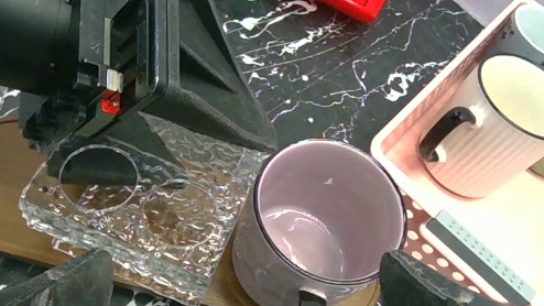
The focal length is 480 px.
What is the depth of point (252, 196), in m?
0.250
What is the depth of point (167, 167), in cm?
27.2
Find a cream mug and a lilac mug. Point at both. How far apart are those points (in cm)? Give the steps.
Cream mug: at (506, 121), depth ≈ 34.6 cm
Lilac mug: at (324, 216), depth ≈ 33.7 cm
Difference in the image plane ≈ 15.0 cm
Depth difference = 34.6 - 33.7 = 0.9 cm
Distance = sqrt(difference in the image plane^2 + depth difference^2) = sqrt(15.0^2 + 0.9^2) = 15.0 cm
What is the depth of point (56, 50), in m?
0.195
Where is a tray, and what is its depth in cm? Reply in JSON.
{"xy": [359, 0], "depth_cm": 46.8}
